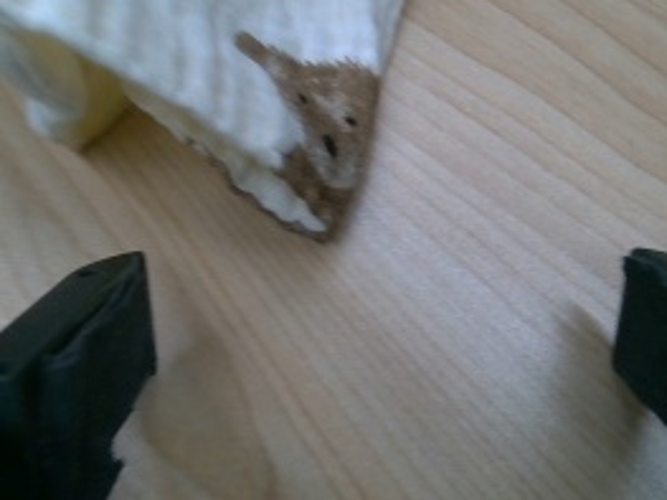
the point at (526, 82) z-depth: 0.13 m
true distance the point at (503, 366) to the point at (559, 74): 0.07 m
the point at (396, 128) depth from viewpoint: 0.12 m
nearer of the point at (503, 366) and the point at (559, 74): The point at (503, 366)
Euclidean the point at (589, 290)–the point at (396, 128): 0.05 m
